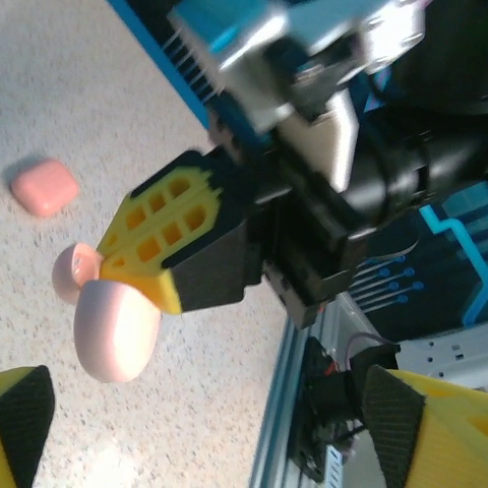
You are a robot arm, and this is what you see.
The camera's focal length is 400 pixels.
The left/right gap between the gripper fingers and the salmon-pink plastic charging case @ (x=44, y=188) measures 14.6 cm to the left.
From the lens, the salmon-pink plastic charging case @ (x=44, y=188) is about 34.7 cm away.
